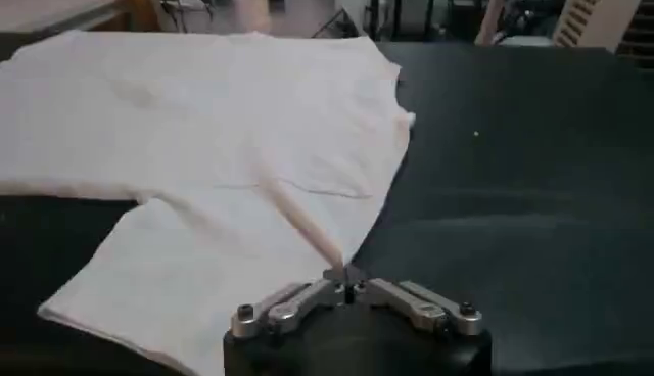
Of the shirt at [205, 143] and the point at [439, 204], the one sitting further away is the shirt at [205, 143].
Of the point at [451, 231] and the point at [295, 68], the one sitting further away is the point at [295, 68].
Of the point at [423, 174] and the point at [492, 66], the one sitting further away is the point at [492, 66].
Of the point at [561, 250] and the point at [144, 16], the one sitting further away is the point at [144, 16].
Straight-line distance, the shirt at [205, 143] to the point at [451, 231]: 10.2 inches.
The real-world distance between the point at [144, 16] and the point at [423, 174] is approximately 46.4 inches.
